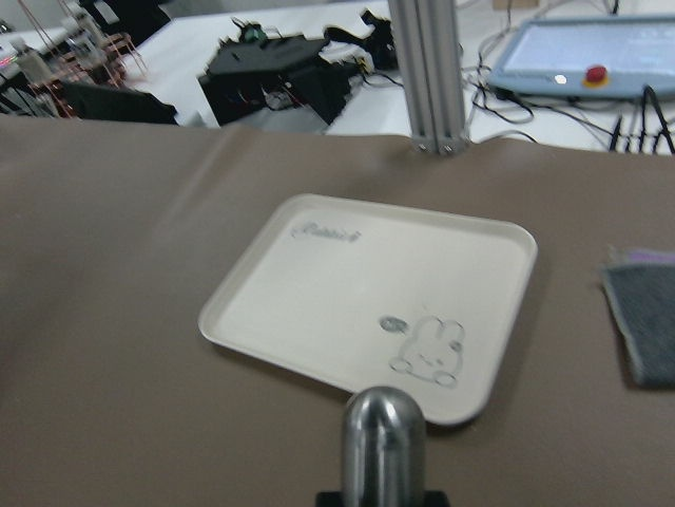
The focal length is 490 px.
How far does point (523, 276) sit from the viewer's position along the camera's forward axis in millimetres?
455

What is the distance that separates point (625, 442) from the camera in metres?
0.35

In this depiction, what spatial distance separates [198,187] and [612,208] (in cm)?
53.6

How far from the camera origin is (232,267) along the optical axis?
1.911ft

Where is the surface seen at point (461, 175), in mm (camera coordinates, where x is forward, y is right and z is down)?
(577, 145, -90)

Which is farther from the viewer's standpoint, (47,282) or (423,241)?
(47,282)

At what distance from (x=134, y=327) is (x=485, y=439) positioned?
39.9 centimetres

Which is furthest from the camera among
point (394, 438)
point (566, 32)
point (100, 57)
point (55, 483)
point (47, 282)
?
point (100, 57)

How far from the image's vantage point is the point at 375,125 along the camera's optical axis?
89.3 cm

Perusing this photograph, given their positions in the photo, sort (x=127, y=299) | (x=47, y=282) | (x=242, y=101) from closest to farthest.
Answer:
(x=127, y=299), (x=47, y=282), (x=242, y=101)

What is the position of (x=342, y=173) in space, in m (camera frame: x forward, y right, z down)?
(0.645, 0.004, -0.103)

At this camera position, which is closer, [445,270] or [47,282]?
[445,270]

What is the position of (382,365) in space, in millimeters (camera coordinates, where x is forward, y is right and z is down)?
(440, 39, 103)

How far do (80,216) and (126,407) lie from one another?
38.9cm

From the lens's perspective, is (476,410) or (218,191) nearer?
(476,410)

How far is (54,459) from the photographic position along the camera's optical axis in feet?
1.54

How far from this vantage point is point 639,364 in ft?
1.20

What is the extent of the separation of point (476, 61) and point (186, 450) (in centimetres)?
83.9

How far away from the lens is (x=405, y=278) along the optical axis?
500mm

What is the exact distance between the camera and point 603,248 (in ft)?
1.50

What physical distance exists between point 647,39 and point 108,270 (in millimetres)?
896

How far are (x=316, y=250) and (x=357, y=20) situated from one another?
2.847 ft

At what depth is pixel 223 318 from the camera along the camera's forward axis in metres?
0.53
